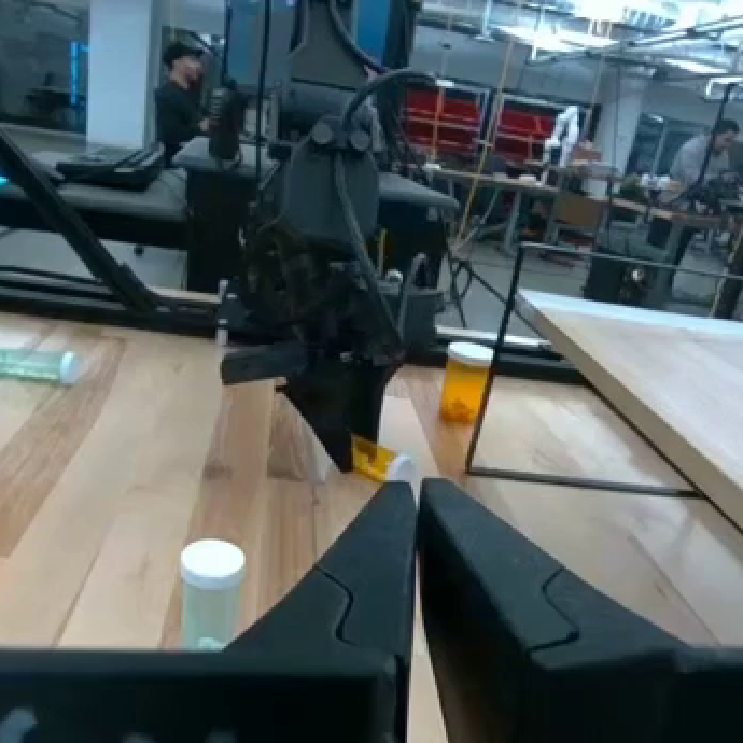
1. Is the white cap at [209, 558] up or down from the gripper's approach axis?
Down.
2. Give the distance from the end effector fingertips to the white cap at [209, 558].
0.200 m.
